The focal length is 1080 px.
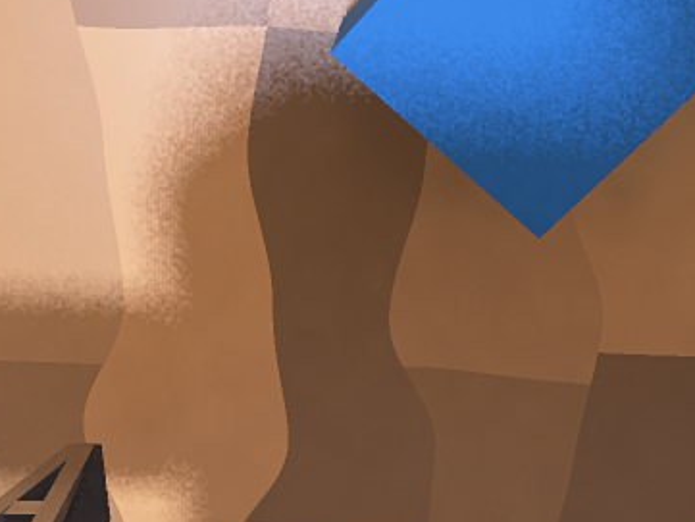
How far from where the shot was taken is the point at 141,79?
9.6 centimetres

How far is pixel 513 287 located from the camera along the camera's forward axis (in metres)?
0.102

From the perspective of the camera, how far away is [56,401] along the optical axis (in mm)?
111

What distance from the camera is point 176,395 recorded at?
110 mm

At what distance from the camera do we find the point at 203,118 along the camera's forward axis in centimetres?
9.7

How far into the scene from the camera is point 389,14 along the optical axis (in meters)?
0.081

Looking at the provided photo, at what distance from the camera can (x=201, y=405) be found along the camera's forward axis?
11.0 centimetres

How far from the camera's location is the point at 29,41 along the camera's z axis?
9.6 cm
